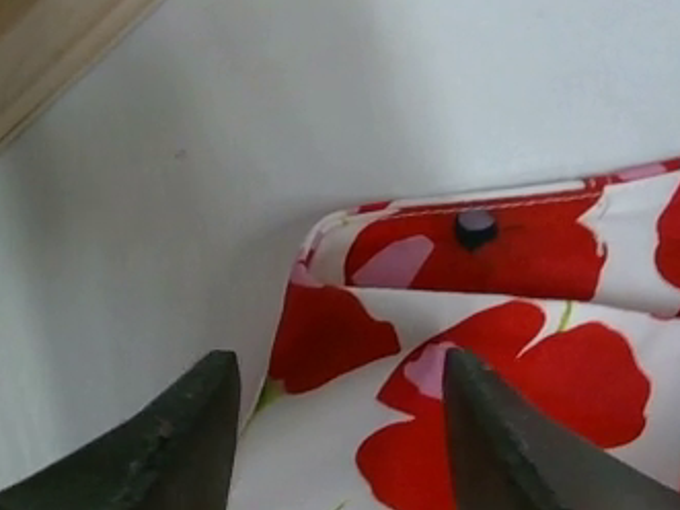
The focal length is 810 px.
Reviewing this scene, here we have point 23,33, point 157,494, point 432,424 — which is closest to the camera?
point 157,494

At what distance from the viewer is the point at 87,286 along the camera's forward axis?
172 mm

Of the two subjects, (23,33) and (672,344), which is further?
(672,344)

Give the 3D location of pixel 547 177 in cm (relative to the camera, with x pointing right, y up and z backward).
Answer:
(4.7, 1.7, -18.2)

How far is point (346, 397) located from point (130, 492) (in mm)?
91

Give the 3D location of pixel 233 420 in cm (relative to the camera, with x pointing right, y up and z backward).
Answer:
(-2.0, -3.1, -14.7)

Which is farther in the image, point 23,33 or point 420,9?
point 420,9

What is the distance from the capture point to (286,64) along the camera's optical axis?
0.580 feet

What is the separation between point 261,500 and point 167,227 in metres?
0.063

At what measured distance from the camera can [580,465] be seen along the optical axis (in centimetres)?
9.2

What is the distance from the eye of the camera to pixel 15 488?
0.087 meters

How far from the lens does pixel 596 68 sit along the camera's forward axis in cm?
18.3

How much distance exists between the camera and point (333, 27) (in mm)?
178

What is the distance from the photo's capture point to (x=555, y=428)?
106 mm

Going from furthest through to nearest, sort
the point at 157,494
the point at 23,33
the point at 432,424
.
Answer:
the point at 432,424 → the point at 23,33 → the point at 157,494

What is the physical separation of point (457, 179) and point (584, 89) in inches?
1.42

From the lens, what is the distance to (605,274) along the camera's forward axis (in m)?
0.181

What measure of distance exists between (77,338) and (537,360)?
0.325 feet

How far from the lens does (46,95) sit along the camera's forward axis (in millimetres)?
164

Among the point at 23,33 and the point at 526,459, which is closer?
the point at 526,459

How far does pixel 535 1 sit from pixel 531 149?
3.3 cm

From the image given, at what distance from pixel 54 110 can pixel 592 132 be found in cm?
11.9

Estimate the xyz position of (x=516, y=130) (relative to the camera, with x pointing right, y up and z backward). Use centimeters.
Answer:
(4.0, 2.8, -18.1)
